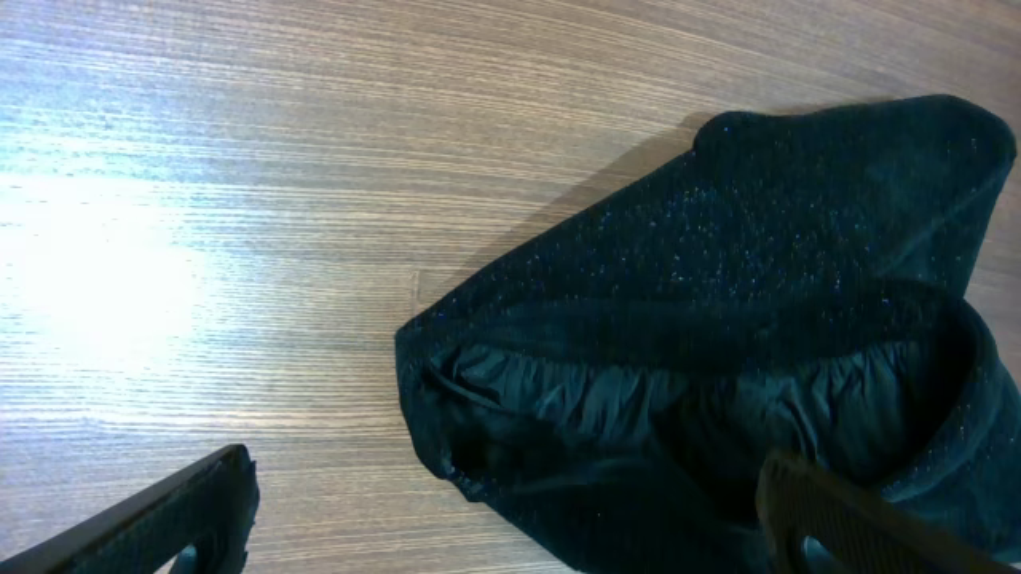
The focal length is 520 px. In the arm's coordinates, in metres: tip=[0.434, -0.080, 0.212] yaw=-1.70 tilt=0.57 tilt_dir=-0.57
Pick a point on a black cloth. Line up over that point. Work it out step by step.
Black cloth: at (731, 319)
Spot straight below the gripper: (420, 371)
Gap right in the image ≈ 0.187 m
Gap up in the image ≈ 0.027 m
Image right, in the arm's axes = (cos(yaw), sin(yaw)) = (cos(-1.70), sin(-1.70)) = (-0.129, -0.992)
Image up, in the arm's axes = (-sin(yaw), cos(yaw)) = (0.992, -0.129)
Move = gap right × image right + gap up × image up = 0.187 × (-0.129, -0.992) + 0.027 × (0.992, -0.129) = (0.003, -0.189) m
New position = tip + move = (0.434, -0.080) + (0.003, -0.189) = (0.437, -0.269) m
Distance to move = √(0.003² + (-0.189)²) = 0.189 m
Lined up to begin with (within 0.02 m)? 0.189 ≥ 0.02, so no
